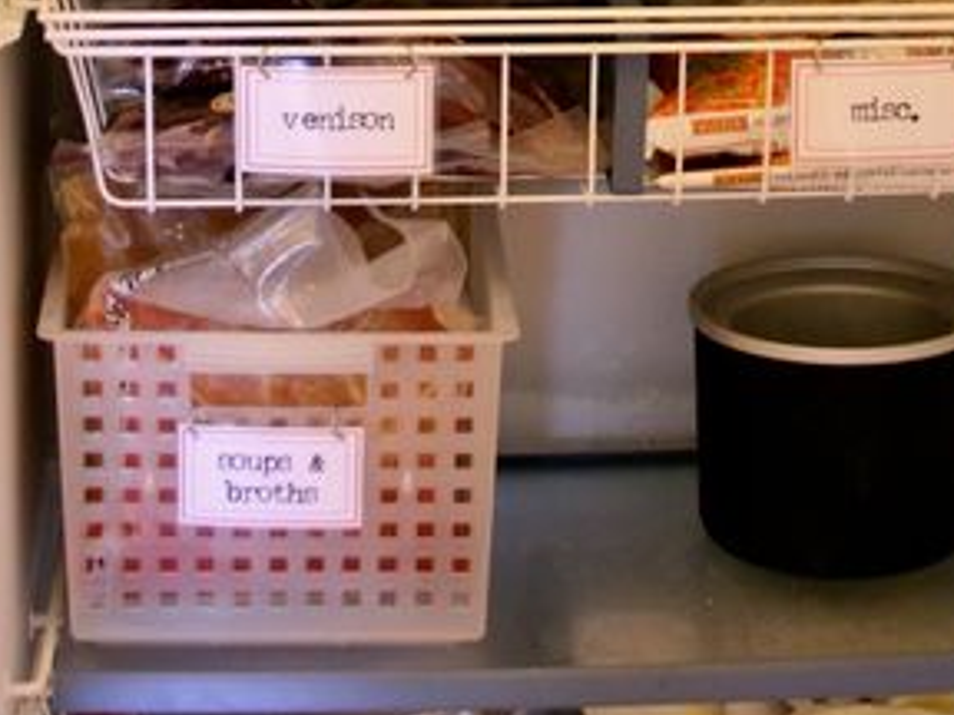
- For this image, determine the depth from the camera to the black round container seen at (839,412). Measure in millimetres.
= 2552
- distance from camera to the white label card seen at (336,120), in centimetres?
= 242.6
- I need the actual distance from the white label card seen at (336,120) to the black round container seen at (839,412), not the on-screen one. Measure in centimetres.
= 35.4
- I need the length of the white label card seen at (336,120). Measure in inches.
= 4.3
